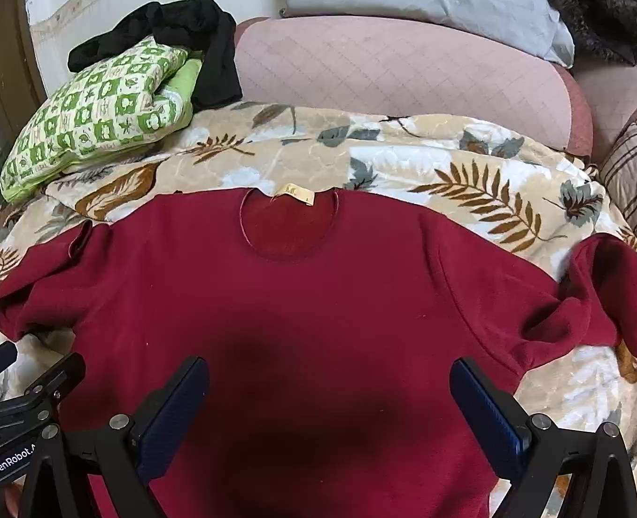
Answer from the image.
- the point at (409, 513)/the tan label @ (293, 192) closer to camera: The point at (409, 513).
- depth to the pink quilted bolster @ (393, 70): 38.2 centimetres.
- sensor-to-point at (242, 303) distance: 22.6 centimetres.
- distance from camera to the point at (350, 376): 18.2 centimetres.
